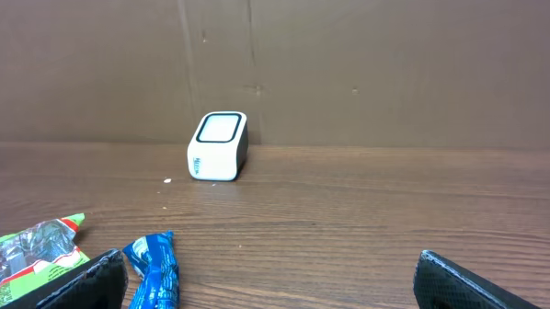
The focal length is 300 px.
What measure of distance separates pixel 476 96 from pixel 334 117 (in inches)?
10.16

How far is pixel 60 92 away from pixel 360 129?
71.8 centimetres

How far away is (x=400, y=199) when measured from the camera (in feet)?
1.47

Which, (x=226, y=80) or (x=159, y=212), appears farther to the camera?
(x=226, y=80)

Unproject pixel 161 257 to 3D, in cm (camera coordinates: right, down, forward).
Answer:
(-11.5, 10.4, 29.8)

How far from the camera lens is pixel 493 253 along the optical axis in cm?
34.0

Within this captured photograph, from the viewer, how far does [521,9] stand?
487 mm

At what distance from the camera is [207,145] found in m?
0.52

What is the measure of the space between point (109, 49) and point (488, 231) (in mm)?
764

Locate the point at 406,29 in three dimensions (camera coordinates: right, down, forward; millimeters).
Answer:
(232, -219, 529)

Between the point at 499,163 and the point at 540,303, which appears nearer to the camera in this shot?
the point at 540,303

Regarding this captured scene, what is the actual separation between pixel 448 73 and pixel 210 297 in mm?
537

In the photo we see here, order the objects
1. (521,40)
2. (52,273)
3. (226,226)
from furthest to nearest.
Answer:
(521,40), (226,226), (52,273)

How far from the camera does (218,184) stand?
0.52 metres

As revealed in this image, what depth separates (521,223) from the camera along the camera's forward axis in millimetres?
384

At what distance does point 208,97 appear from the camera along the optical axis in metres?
0.65

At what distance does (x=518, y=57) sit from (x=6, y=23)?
1054mm

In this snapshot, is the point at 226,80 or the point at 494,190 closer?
the point at 494,190

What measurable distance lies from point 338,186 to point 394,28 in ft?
0.98

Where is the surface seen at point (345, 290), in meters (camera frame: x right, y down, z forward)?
(0.072, 0.140, 0.306)

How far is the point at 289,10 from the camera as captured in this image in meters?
0.55

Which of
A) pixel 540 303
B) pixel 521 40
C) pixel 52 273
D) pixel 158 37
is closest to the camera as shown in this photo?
pixel 540 303

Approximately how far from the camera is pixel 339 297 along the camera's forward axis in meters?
0.30
